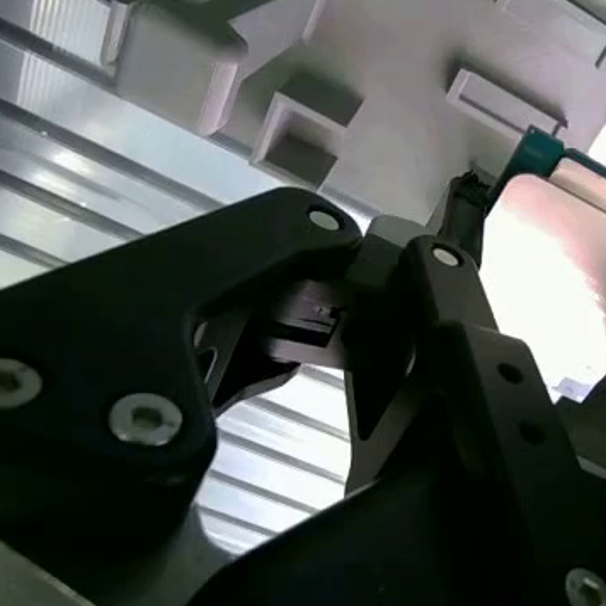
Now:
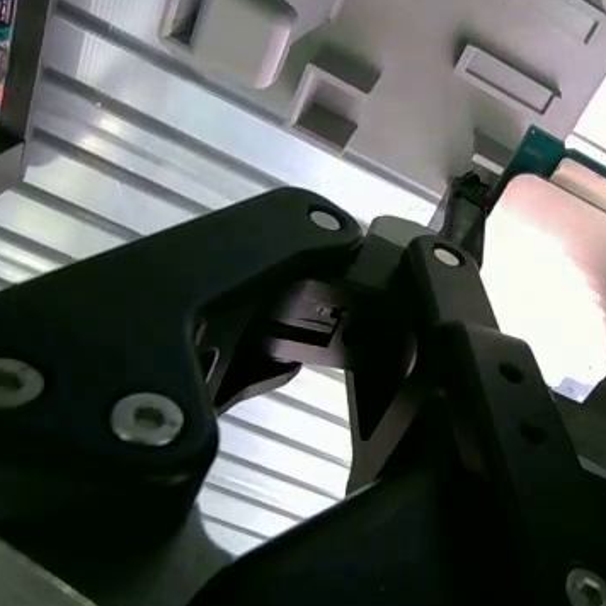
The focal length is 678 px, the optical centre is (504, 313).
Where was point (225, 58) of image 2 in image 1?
[156, 96]
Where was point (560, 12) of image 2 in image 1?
[568, 32]
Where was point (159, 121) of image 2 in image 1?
[114, 152]
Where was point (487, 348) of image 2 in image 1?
on the gripper
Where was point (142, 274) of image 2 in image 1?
on the gripper
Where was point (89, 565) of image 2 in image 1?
on the gripper
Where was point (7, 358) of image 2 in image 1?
on the gripper
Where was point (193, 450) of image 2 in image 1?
on the gripper
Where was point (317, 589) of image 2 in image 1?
on the gripper
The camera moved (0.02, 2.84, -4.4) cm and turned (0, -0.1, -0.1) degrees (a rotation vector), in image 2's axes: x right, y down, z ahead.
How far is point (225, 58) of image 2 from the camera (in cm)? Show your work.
Match in image 1: (156, 96)
Lens distortion: small
Without the rotation = (156, 96) rotated by (0, 0.1, 0.1) degrees = (158, 96)
Parallax in x = 158 - 225 = -67 px
Pixels from centre = 158 - 504 = -346 px
Depth = (focal length * move right - pixels from centre * move ahead) / parallax = (678 * 0.02 - (-346) * (-4.4)) / (-67) = (13.56 - 1522.4) / (-67) = -1508.84 / (-67) = 22.5 cm
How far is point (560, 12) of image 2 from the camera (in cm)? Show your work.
Match in image 1: (568, 32)
Lens distortion: small
Without the rotation = (568, 32) rotated by (0, 0.1, 0.1) degrees = (570, 32)
Parallax in y = 32 - 12 = 20 px
Pixels from centre = 32 - 313 = -281 px
Depth = (focal length * move down - pixels from centre * move ahead) / parallax = (678 * 2.84 - (-281) * (-4.4)) / 20 = (1925.52 - 1236.4) / 20 = 689.12 / 20 = 34.5 cm
